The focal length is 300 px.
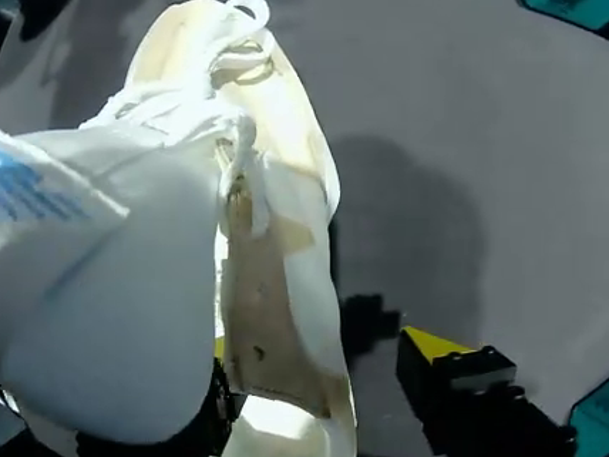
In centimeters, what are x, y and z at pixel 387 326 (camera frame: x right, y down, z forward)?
(5.0, 6.1, 17.4)

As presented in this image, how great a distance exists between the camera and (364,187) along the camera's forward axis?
17.5cm

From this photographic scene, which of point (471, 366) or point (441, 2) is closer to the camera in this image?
point (471, 366)

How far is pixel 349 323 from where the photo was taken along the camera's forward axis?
0.572ft

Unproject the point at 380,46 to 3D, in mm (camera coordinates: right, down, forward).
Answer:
(50, -125, 175)

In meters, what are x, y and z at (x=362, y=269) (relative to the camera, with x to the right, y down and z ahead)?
(0.034, 0.024, 0.174)

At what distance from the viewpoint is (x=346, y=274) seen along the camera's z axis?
17.5cm

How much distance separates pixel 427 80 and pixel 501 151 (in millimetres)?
72

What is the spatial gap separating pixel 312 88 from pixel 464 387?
0.577ft

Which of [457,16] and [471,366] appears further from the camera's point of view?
[457,16]

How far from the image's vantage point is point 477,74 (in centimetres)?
17.3

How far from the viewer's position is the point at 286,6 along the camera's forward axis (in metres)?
0.176

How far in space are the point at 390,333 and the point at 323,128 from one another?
132 mm

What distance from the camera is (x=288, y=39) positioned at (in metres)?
0.176

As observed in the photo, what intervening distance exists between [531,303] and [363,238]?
0.460 feet

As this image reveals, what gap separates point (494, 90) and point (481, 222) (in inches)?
3.97

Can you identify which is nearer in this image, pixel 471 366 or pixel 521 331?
pixel 471 366

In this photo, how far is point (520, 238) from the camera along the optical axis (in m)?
0.171

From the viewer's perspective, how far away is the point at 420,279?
0.569 ft

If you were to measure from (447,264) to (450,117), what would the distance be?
9.6 cm

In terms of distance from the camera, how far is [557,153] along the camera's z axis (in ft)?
0.559
